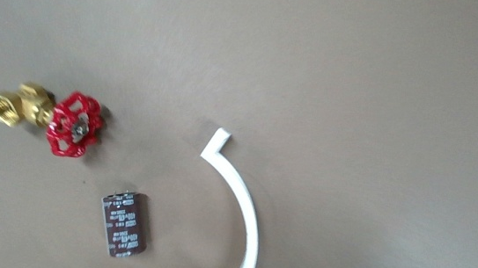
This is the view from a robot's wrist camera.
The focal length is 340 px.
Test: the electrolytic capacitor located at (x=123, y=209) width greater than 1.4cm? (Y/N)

Y

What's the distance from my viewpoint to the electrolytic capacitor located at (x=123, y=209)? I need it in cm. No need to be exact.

26cm

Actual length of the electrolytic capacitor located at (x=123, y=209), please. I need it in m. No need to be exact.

0.05m

